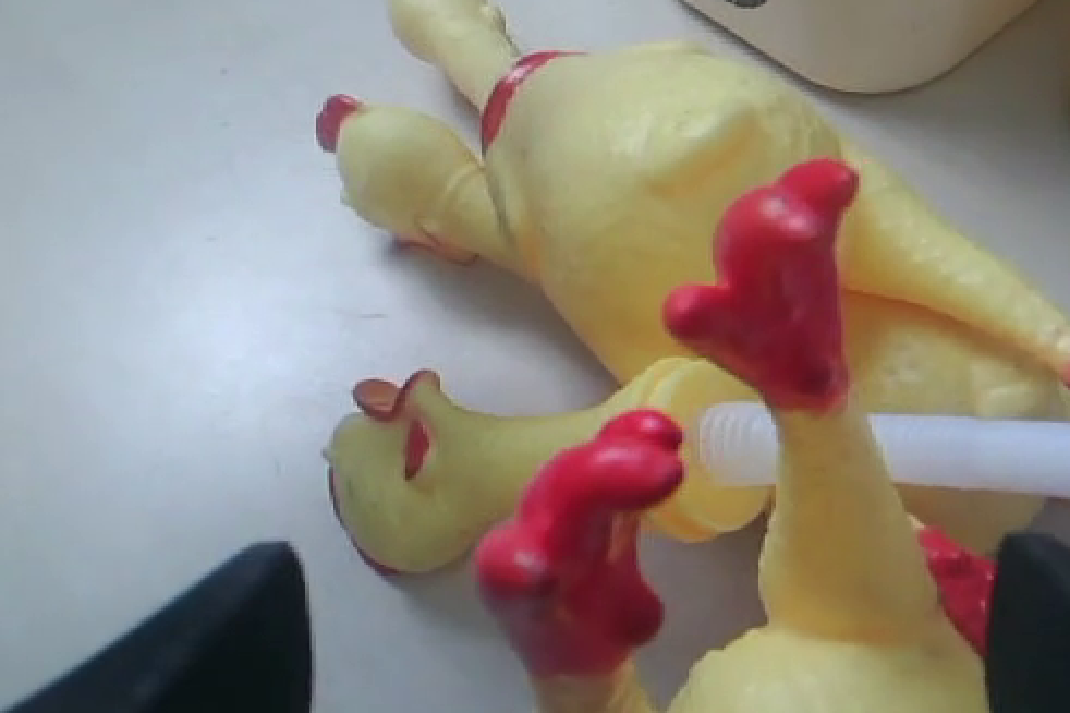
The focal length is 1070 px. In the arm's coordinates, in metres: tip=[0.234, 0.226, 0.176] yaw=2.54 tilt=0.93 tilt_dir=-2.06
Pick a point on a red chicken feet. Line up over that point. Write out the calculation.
Red chicken feet: pixel (569, 596)
Going straight down, the gripper lands at: (644, 614)
Offset right in the picture ≈ -0.006 m
Offset up in the picture ≈ -0.002 m
Picture right, in the arm's axes = (cos(yaw), sin(yaw)) = (cos(2.54), sin(2.54)) = (-0.824, 0.566)
Picture up, in the arm's axes = (-sin(yaw), cos(yaw)) = (-0.566, -0.824)
Move = offset right × picture right + offset up × picture up = -0.006 × (-0.824, 0.566) + (-0.002) × (-0.566, -0.824) = (0.006, -0.002) m
Target = tip + move = (0.234, 0.226) + (0.006, -0.002) = (0.240, 0.224) m
Distance to move = √(0.006² + (-0.002)²) = 0.006 m
Lined up before moving (within 0.02 m)? 0.006 < 0.02, so yes
